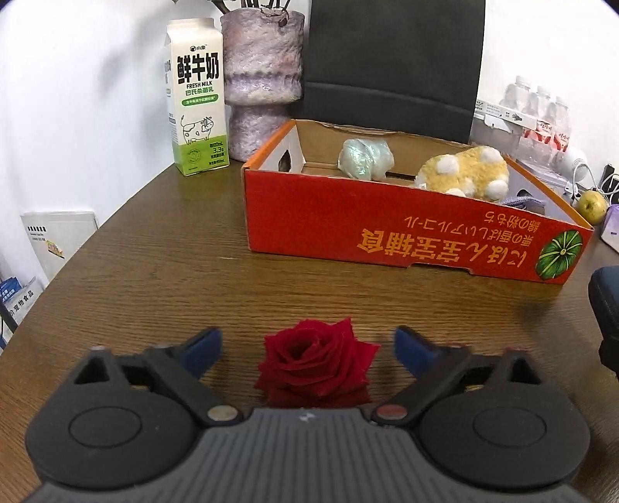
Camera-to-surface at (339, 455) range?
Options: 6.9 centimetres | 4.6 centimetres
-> 4.6 centimetres
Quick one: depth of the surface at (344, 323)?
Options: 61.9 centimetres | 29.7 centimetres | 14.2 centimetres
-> 14.2 centimetres
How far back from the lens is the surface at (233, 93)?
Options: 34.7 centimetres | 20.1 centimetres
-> 34.7 centimetres
